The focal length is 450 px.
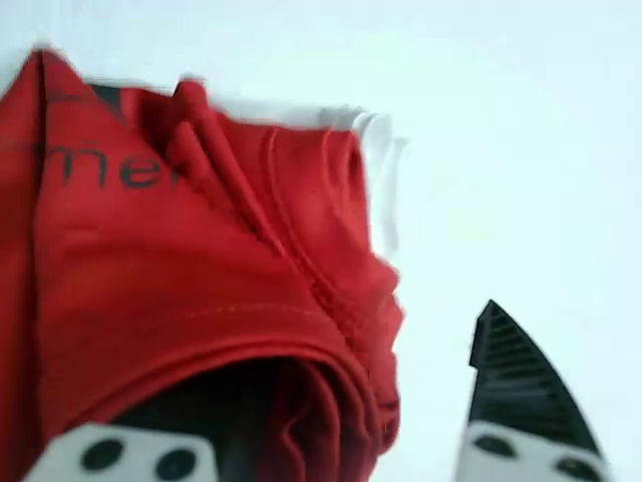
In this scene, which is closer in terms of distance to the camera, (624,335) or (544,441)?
(544,441)

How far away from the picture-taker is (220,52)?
0.758ft

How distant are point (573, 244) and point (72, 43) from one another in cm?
28.8

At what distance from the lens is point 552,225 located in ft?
0.883

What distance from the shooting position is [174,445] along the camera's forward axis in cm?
7.5

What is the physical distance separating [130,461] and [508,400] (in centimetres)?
6.9

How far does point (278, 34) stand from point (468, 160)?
0.414 ft

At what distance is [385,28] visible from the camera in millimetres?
260

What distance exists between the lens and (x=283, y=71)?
0.239 meters

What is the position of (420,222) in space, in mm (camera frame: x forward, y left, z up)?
(246, -49, 10)

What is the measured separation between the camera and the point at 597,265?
0.273 meters

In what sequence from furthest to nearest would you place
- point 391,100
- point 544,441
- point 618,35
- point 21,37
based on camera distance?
1. point 618,35
2. point 391,100
3. point 21,37
4. point 544,441

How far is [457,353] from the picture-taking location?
23.9 cm

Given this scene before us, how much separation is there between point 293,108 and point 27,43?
0.125 meters

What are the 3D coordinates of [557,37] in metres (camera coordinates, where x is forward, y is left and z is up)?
(0.295, -0.147, 0.132)

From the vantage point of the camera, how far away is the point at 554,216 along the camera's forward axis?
0.889ft

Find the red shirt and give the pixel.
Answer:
(201, 251)

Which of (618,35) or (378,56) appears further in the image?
(618,35)
